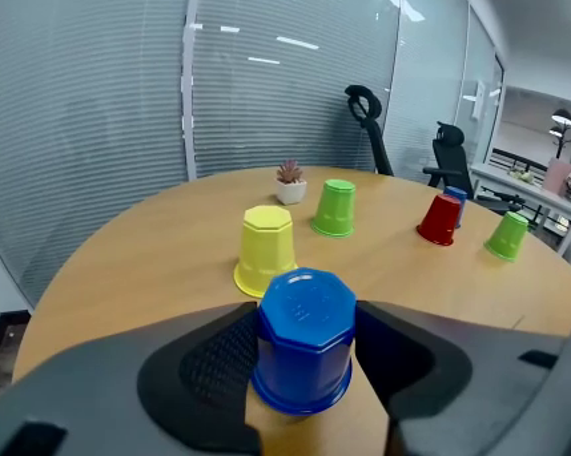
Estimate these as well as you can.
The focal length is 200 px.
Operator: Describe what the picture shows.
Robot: A gripper holds or straddles an upturned blue cup on a wooden table, with yellow, green, red and blue cups and a small potted succulent beyond it, and office chairs and glass partitions in the background.
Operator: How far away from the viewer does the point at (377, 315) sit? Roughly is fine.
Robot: 8 centimetres
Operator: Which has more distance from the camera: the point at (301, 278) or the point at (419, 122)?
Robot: the point at (419, 122)
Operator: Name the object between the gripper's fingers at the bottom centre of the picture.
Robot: It's an upside-down blue plastic cup.
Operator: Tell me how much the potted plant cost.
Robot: I can't tell the plant's price from a photo.
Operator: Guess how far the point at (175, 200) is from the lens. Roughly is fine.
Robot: 40 centimetres
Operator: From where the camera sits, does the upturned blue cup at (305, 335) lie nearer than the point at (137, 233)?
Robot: yes
